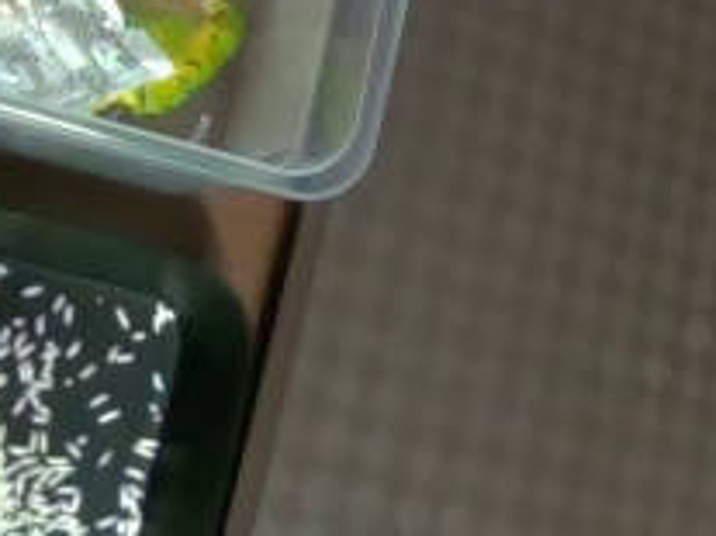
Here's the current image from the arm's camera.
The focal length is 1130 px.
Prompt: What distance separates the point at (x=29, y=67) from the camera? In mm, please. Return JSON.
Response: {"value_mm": 321}

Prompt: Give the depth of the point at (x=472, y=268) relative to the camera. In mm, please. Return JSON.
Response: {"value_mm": 420}

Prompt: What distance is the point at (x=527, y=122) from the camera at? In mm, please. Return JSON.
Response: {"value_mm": 435}

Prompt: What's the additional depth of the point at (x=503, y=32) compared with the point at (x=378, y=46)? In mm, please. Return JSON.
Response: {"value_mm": 134}

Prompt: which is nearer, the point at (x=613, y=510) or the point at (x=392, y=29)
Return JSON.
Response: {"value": "point at (x=392, y=29)"}

